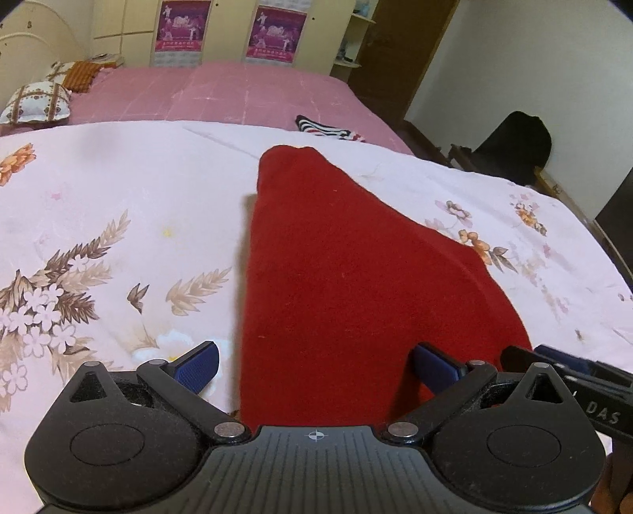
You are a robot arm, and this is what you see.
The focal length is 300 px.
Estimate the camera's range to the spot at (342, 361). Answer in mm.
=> 130 mm from the camera.
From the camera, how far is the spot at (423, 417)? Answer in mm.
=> 64 mm, roughly.
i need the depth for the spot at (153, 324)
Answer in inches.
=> The depth is 6.7 in.
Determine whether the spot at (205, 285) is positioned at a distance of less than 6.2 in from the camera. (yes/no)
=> no
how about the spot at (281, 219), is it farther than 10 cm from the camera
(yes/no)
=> yes
